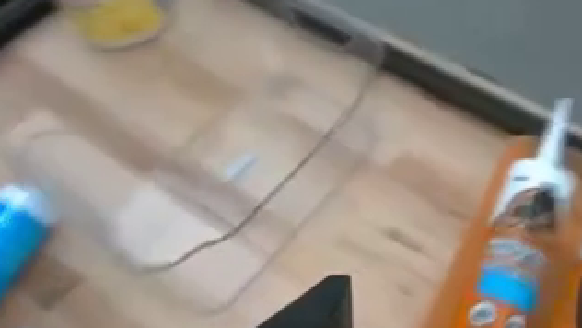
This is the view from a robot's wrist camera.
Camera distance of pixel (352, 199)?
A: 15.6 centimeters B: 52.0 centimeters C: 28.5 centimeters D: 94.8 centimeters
B
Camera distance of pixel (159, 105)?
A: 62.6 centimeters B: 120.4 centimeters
A
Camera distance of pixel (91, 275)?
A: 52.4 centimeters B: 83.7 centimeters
A
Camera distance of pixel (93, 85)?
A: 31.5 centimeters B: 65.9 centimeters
B
